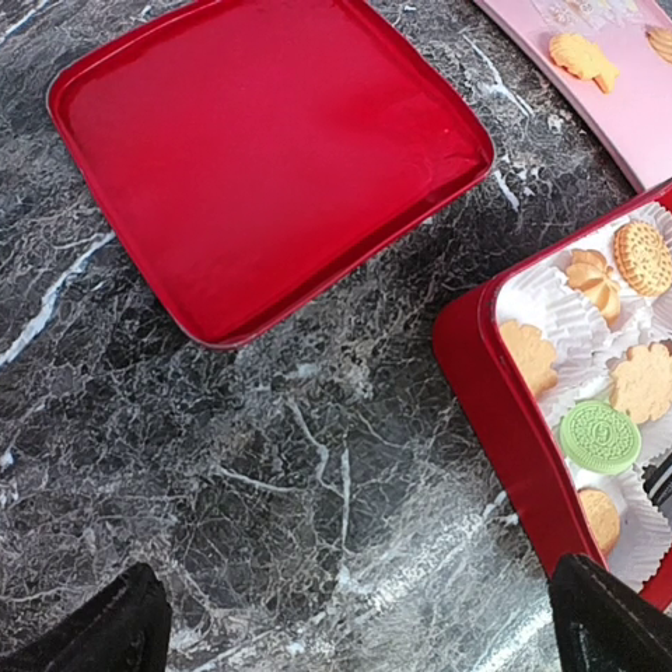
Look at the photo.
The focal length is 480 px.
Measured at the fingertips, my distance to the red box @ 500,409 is 4.6 inches.
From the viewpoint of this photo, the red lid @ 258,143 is 8.8 inches away.
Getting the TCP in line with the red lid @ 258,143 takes 2.0 inches to the left and 3.3 inches up.
